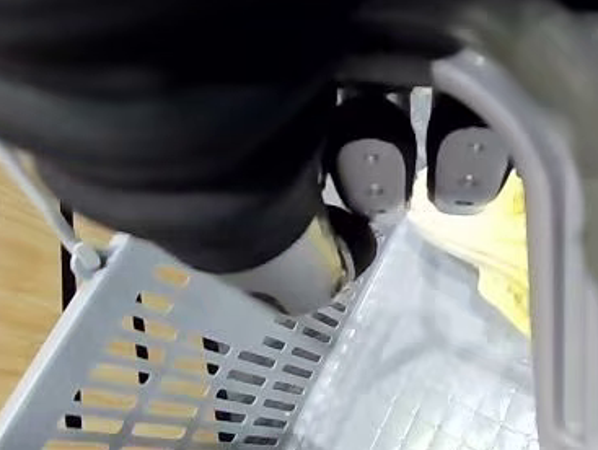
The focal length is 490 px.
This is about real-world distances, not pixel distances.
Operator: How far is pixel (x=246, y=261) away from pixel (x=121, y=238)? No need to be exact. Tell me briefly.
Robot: Estimated: 20 cm.
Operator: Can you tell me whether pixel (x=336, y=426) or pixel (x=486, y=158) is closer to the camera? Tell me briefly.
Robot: That's pixel (x=486, y=158).
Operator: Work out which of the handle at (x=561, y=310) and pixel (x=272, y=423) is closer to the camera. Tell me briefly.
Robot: Going with the handle at (x=561, y=310).
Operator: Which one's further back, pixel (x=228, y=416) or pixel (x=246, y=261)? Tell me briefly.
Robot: Pixel (x=228, y=416) is further.
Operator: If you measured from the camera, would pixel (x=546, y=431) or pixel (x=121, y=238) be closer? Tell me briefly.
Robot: That's pixel (x=546, y=431).
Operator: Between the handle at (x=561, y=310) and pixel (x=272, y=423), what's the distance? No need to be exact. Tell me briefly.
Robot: roughly 34 cm
